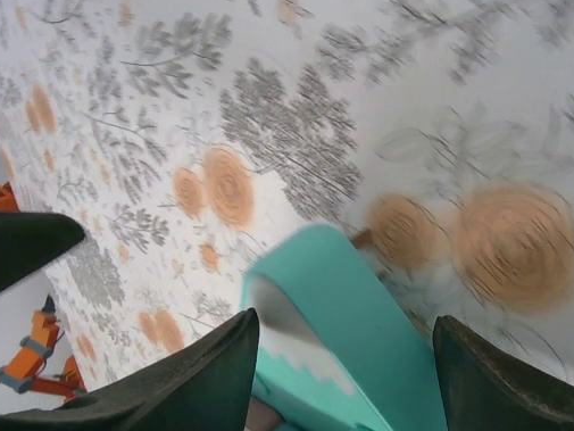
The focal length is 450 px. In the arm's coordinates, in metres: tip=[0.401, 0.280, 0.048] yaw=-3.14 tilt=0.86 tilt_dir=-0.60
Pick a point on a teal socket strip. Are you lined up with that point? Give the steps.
Teal socket strip: pixel (371, 324)
Spot straight below the gripper: (344, 322)
Offset right in the image ~ 0.010 m
Offset up in the image ~ 0.004 m
Image right, in the arm's axes = (cos(yaw), sin(yaw)) = (cos(-3.14), sin(-3.14)) = (-1.000, -0.002)
Image up, in the arm's axes = (-sin(yaw), cos(yaw)) = (0.002, -1.000)
Move = offset right * image right + offset up * image up = 0.010 * (-1.000, -0.002) + 0.004 * (0.002, -1.000) = (-0.010, -0.004) m
Target = tip + move = (0.401, 0.280) + (-0.010, -0.004) = (0.391, 0.276) m
Length of the move = sqrt((-0.010)**2 + (-0.004)**2) = 0.011 m
Lined up (within 0.02 m)? 0.011 < 0.02, so yes
